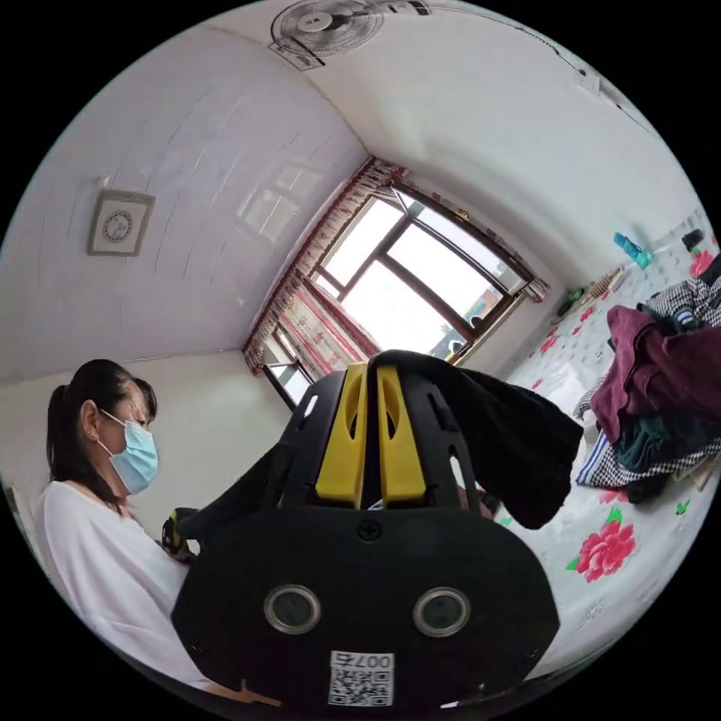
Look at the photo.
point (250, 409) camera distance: 2600 millimeters.
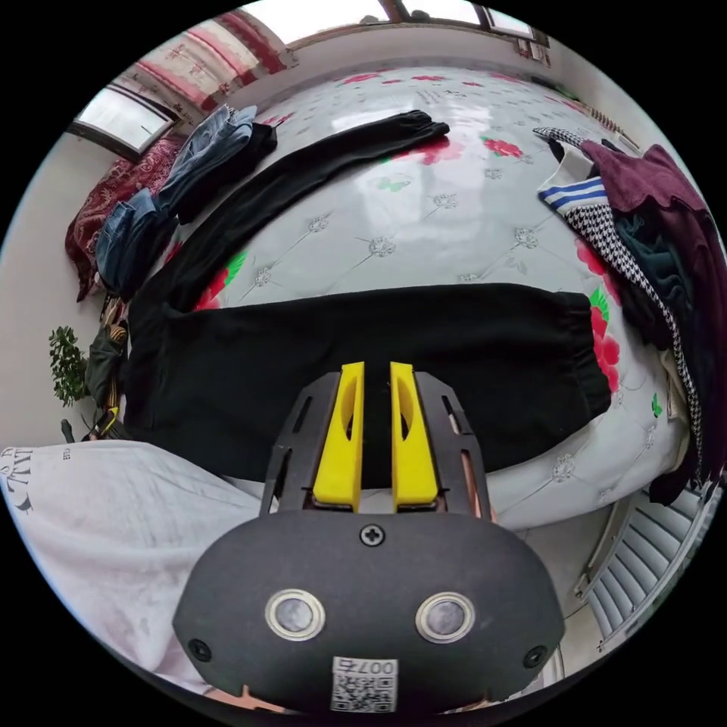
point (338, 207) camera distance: 284 millimeters.
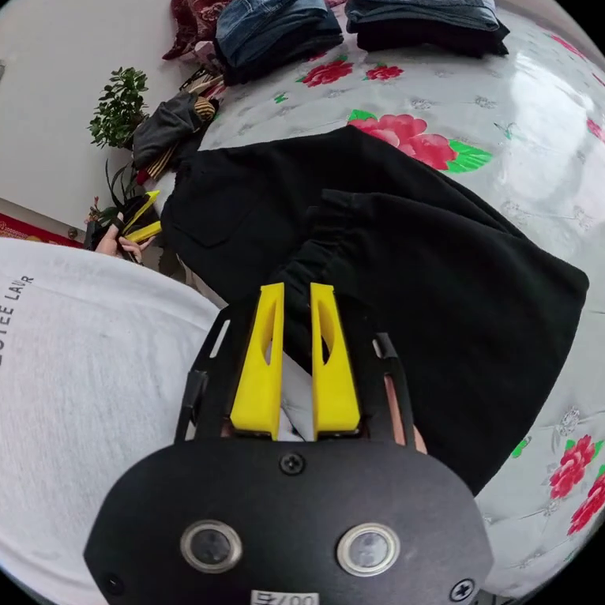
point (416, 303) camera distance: 201 millimeters.
